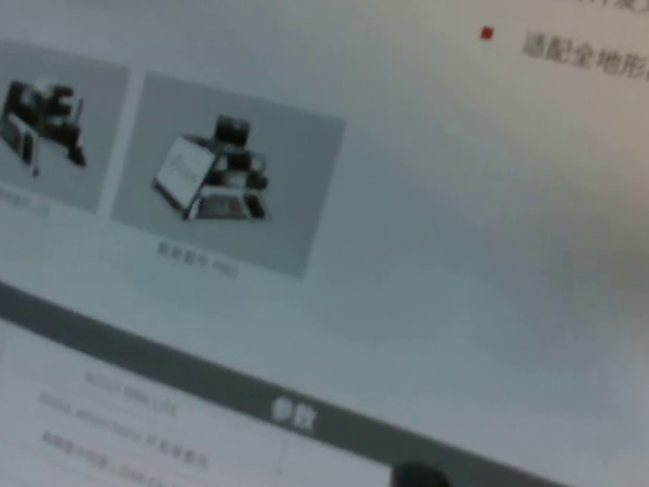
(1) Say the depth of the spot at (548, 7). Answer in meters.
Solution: Estimated at 0.170 meters.
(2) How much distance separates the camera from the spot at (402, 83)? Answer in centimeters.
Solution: The depth is 17.8 centimeters.
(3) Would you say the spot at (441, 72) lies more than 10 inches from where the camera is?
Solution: no
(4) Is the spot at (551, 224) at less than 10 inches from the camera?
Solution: yes
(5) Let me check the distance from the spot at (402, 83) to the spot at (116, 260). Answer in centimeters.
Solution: Roughly 7.5 centimeters in a straight line.
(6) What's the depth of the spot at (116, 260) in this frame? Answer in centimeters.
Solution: The depth is 19.7 centimeters.
